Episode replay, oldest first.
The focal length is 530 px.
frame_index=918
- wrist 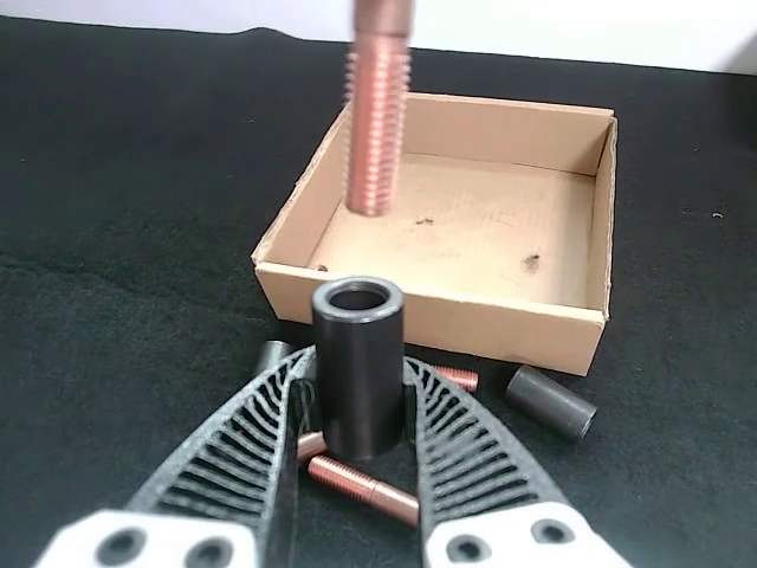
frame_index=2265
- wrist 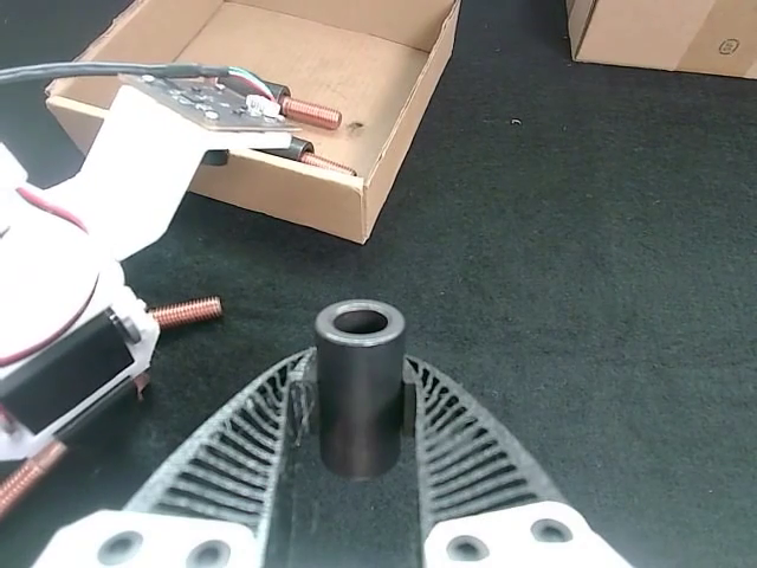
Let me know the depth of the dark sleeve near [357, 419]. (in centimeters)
11.8 cm
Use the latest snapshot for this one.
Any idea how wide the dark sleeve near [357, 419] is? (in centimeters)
1.9 cm
